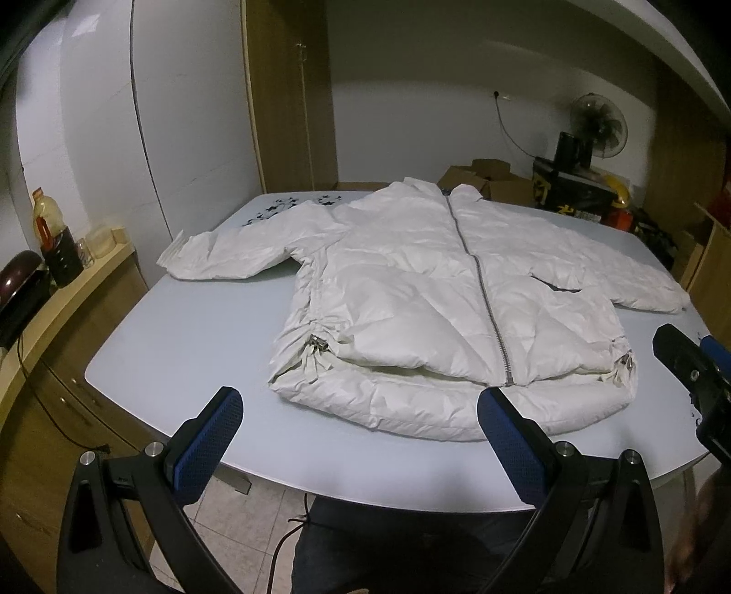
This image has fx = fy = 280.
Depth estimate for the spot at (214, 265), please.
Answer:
Maybe 524 millimeters.
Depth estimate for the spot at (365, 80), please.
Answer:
Maybe 1468 millimeters.
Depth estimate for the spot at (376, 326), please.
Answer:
Maybe 306 millimeters.
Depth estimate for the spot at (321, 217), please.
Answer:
Maybe 600 millimeters.
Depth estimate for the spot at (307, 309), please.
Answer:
Maybe 382 millimeters.
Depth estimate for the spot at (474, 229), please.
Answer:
Maybe 574 millimeters.
